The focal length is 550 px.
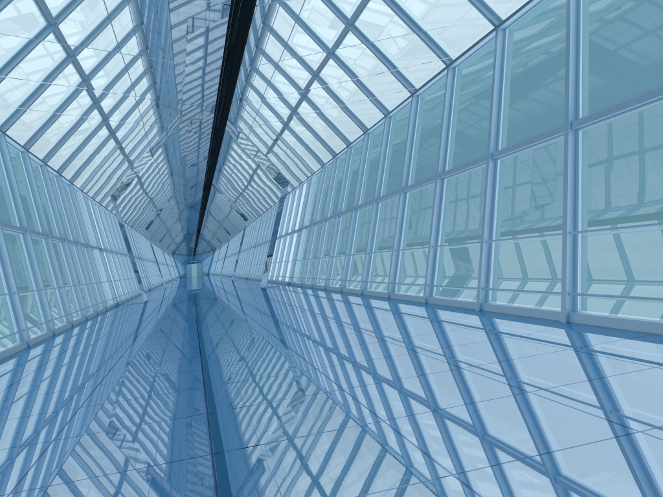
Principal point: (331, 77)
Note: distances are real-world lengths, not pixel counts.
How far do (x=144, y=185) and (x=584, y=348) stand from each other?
54.7 feet

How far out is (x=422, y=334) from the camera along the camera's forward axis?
6.38 metres

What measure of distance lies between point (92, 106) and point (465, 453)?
887cm

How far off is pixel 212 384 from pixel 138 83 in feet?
15.7

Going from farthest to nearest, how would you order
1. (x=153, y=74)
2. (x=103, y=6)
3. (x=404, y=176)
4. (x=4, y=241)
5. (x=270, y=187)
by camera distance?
(x=270, y=187), (x=404, y=176), (x=4, y=241), (x=153, y=74), (x=103, y=6)

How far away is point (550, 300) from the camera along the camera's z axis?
3681 cm

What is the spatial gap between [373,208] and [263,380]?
9.58 meters

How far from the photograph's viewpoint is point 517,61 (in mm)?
45432

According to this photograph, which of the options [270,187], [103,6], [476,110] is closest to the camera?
[103,6]

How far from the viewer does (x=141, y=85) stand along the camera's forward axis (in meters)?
8.51

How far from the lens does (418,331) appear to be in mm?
6654

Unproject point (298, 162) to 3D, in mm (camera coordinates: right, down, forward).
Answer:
(-1126, 2907, 18885)

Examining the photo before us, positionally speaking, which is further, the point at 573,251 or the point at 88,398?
the point at 573,251

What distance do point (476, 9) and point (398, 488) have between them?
22.3ft

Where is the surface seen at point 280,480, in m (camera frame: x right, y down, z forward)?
(-0.24, 1.90, 2.58)

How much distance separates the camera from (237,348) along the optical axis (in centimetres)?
686

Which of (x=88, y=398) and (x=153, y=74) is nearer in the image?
(x=88, y=398)

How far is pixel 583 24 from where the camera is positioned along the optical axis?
1944 inches

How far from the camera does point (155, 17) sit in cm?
613

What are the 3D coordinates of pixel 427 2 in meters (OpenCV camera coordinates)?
(1.28, -1.00, 7.28)

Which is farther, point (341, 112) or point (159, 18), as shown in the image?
point (341, 112)

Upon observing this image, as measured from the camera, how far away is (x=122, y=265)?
21803 mm

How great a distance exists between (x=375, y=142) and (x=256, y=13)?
1170 inches
